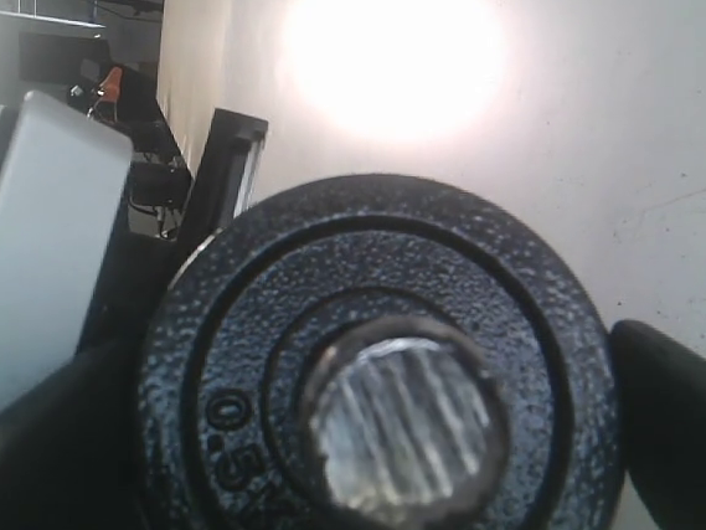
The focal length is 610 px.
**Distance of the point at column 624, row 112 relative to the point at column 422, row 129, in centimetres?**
approx. 15.7 cm

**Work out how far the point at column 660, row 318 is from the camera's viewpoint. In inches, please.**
approx. 8.2 in

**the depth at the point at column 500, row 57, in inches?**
approx. 12.0 in

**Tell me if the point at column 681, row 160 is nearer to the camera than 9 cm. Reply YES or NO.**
NO

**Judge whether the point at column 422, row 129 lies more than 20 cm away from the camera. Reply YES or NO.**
YES

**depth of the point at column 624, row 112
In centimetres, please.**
approx. 22.8 cm

